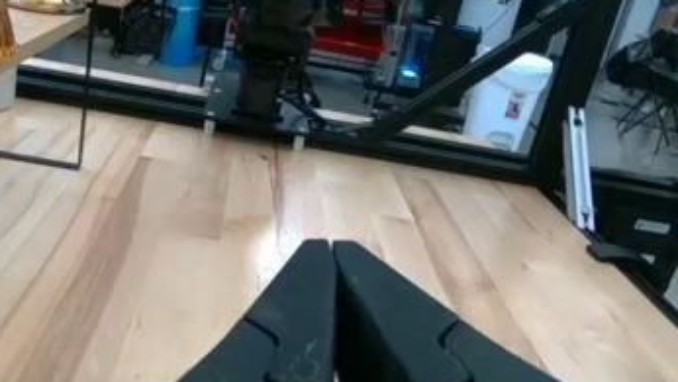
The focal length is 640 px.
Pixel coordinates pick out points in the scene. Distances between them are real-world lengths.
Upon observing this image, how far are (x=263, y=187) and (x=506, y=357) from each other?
0.565 m

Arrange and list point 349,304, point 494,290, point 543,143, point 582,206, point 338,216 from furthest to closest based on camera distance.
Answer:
point 543,143 > point 582,206 > point 338,216 > point 494,290 > point 349,304

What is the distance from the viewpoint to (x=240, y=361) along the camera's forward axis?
0.065m

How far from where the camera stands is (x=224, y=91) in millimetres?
796

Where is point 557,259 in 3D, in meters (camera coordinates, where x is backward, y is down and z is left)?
(-0.631, 0.065, -0.206)

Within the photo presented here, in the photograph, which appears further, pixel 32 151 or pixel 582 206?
pixel 582 206

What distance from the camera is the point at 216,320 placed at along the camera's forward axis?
40.6cm

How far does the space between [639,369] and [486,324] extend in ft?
0.362

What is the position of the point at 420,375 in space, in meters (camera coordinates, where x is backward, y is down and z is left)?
(-0.064, 0.018, -0.008)

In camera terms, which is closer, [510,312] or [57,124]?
[510,312]

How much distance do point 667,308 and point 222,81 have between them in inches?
21.93

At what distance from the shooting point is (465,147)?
843mm

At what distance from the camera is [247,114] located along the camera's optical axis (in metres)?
0.751

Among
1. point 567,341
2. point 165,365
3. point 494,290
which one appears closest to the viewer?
point 165,365

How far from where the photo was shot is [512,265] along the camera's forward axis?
0.592 m

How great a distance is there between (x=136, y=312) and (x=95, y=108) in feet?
1.331

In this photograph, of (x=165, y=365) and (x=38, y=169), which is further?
(x=38, y=169)

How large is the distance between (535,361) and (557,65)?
16.92 inches

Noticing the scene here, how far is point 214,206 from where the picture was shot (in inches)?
21.94

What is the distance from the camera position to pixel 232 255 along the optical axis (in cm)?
48.8

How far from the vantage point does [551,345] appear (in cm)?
48.2

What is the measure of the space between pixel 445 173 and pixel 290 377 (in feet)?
2.456

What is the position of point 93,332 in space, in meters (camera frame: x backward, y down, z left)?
(-0.365, 0.083, 0.146)
